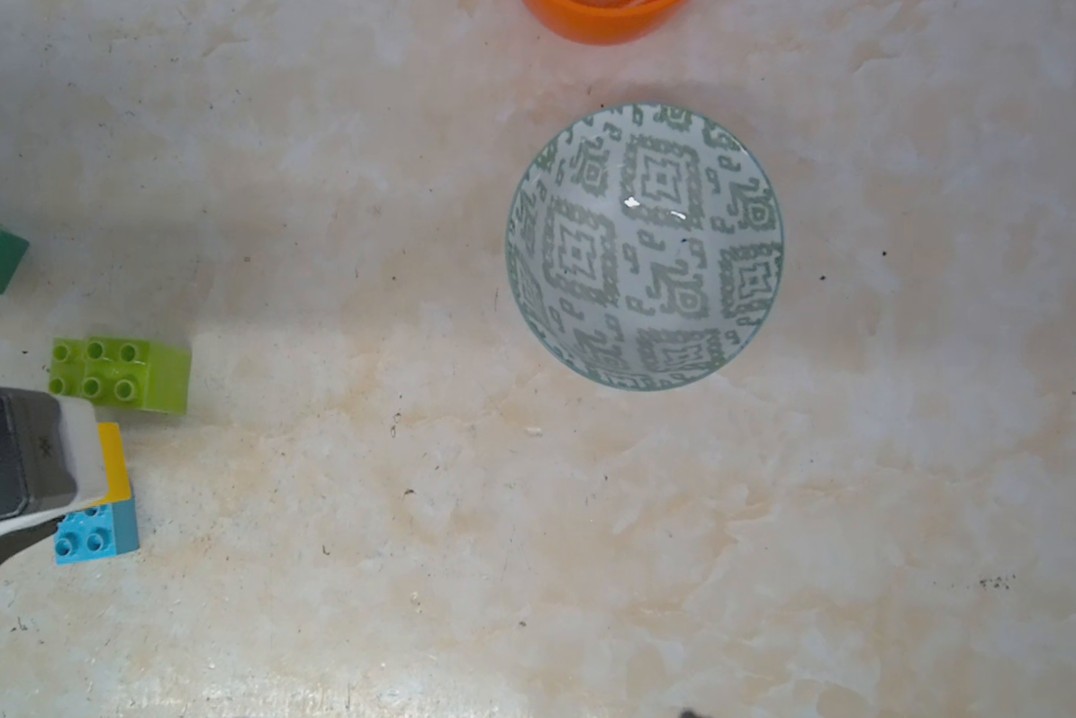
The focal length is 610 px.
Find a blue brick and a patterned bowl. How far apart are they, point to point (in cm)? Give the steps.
Blue brick: pixel (99, 533), depth ~ 29.2 cm
Patterned bowl: pixel (646, 233), depth ~ 29.3 cm
Difference in the image plane ~ 29.6 cm
Depth difference = 29.3 - 29.2 = 0.1 cm
Total distance = sqrt(difference in the image plane**2 + depth difference**2) = sqrt(29.6**2 + 0.1**2) = 29.6 cm
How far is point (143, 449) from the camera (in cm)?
31.6
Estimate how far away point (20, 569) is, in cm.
31.8
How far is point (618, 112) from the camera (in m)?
0.256
